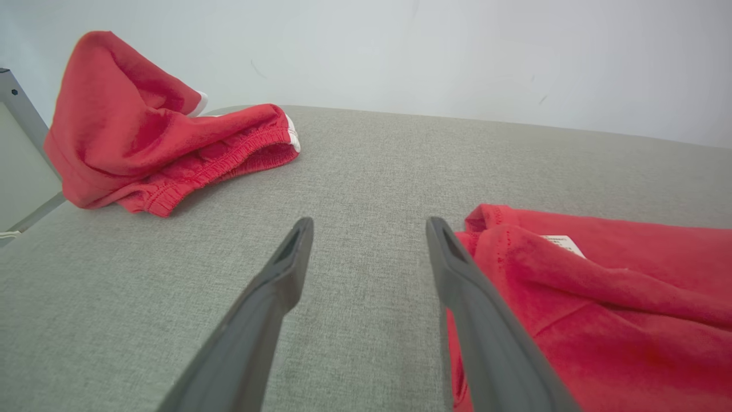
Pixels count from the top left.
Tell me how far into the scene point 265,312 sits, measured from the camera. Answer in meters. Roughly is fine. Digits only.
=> 0.07
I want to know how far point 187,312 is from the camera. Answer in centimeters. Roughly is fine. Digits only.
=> 17
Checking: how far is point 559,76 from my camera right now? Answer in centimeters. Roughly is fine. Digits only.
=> 50
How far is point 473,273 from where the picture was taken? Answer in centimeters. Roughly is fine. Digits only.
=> 8
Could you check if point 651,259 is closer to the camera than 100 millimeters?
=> no
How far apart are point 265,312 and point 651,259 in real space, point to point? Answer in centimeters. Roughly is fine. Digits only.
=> 24
